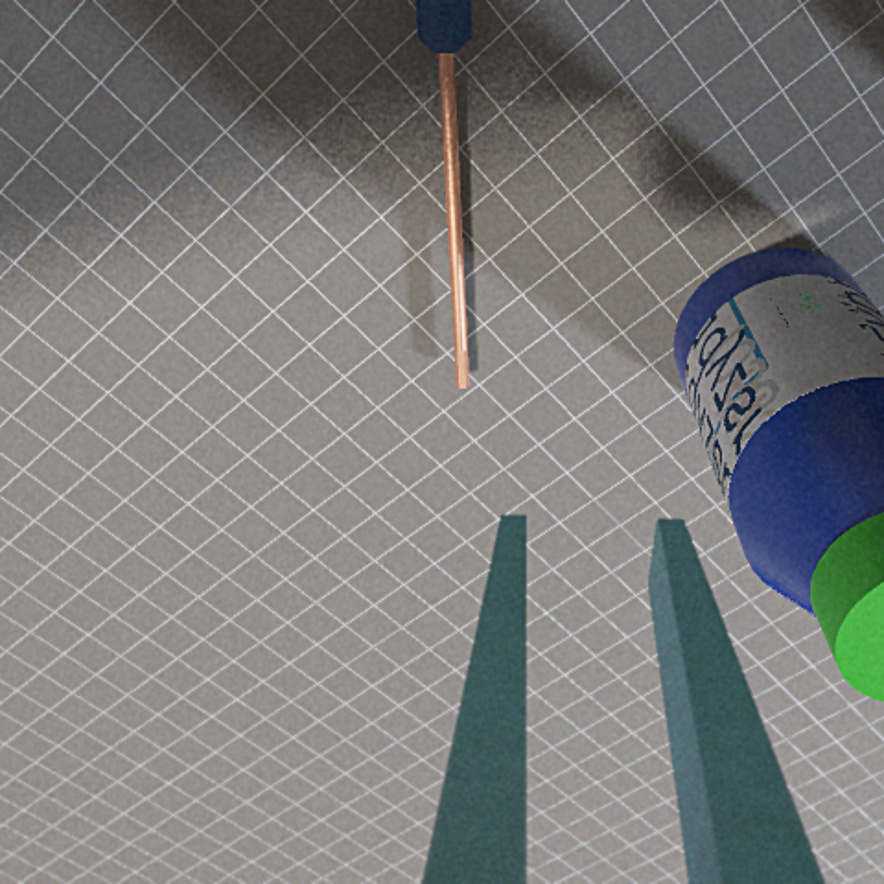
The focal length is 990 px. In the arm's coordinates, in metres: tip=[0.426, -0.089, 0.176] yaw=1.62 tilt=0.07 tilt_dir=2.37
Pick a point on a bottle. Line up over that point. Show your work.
Bottle: at (853, 477)
Going straight down, the gripper lands at: (535, 222)
Gap right in the image: about 0.046 m
Gap up in the image: about -0.012 m
Image right, in the arm's axes = (cos(yaw), sin(yaw)) = (cos(1.62), sin(1.62)) = (-0.049, 0.999)
Image up, in the arm's axes = (-sin(yaw), cos(yaw)) = (-0.999, -0.049)
Move = gap right * image right + gap up * image up = 0.046 * (-0.049, 0.999) + (-0.012) * (-0.999, -0.049) = (0.010, 0.047) m
Goal = tip + move = (0.426, -0.089) + (0.010, 0.047) = (0.436, -0.042) m
Distance to move = sqrt(0.010^2 + 0.047^2) = 0.048 m
Already lined up (within 0.02 m)? 0.048 >= 0.02, so no
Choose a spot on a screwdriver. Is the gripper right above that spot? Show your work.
Screwdriver: at (444, 41)
Going straight down, the gripper lands at: (535, 222)
Gap right in the image: about -0.019 m
Gap up in the image: about 0.040 m
Image right, in the arm's axes = (cos(yaw), sin(yaw)) = (cos(1.62), sin(1.62)) = (-0.049, 0.999)
Image up, in the arm's axes = (-sin(yaw), cos(yaw)) = (-0.999, -0.049)
Move = gap right * image right + gap up * image up = -0.019 * (-0.049, 0.999) + 0.040 * (-0.999, -0.049) = (-0.039, -0.021) m
Goal = tip + move = (0.426, -0.089) + (-0.039, -0.021) = (0.387, -0.110) m
Distance to move = sqrt((-0.039)^2 + (-0.021)^2) = 0.044 m
Lined up (within 0.02 m)? 0.044 >= 0.02, so no
